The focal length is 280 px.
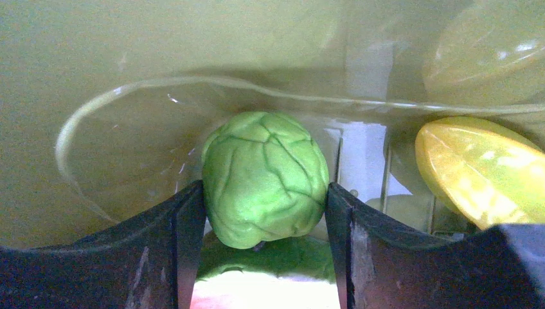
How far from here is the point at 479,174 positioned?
139mm

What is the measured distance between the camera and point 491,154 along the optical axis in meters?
0.135

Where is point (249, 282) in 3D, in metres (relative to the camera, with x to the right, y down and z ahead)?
(-0.015, 0.066, 0.142)

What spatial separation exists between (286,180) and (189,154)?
0.084 meters

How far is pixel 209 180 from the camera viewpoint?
0.125 m

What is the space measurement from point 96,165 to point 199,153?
8.4 centimetres

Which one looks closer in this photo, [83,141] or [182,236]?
[83,141]

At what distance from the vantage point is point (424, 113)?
0.494 feet

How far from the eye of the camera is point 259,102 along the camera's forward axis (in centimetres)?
14.2

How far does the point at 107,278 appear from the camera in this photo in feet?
0.197

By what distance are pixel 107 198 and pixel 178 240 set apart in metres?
0.040

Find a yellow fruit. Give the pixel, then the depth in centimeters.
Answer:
[479, 170], 13.9 centimeters

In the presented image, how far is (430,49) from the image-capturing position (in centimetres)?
13.0

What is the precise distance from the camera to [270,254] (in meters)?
0.147

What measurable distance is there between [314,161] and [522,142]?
0.332 feet

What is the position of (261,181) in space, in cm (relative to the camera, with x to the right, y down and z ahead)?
(-0.7, 1.2, 11.6)

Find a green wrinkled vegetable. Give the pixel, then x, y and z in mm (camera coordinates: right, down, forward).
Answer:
(264,174), at (-5, 9, 117)

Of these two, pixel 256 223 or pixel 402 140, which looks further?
pixel 402 140

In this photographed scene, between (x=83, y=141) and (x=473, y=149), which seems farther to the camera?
(x=473, y=149)
